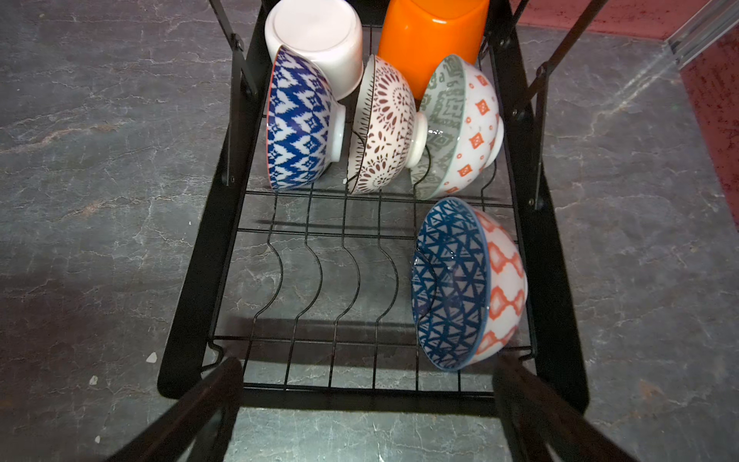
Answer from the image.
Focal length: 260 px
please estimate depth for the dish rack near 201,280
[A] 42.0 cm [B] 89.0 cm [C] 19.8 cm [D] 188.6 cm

C

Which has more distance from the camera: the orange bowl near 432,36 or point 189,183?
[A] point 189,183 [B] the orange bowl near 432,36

A

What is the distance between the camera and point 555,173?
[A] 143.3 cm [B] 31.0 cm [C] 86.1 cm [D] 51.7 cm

B

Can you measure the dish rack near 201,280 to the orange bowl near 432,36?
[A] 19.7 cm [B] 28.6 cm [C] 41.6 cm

B

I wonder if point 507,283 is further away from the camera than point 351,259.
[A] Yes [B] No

B

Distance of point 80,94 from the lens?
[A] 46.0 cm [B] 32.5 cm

B

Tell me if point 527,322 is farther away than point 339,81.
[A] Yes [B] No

B

